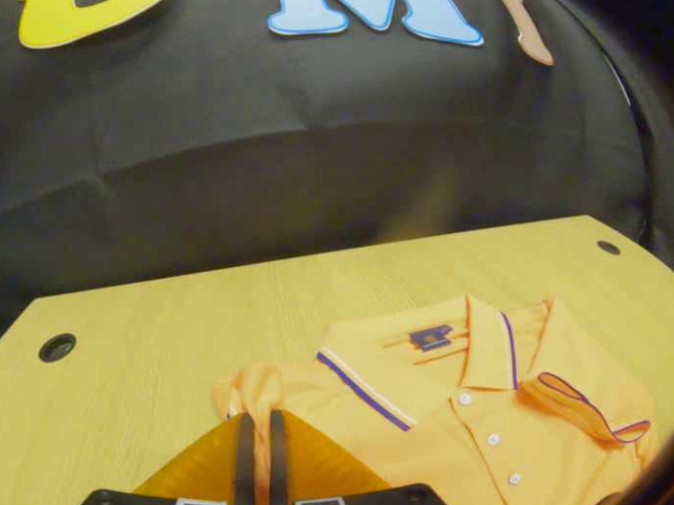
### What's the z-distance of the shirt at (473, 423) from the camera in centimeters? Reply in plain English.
17.0 centimetres or so.

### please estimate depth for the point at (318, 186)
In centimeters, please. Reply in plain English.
41.9 centimetres.

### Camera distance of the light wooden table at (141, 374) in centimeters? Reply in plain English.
Its depth is about 22.0 centimetres.

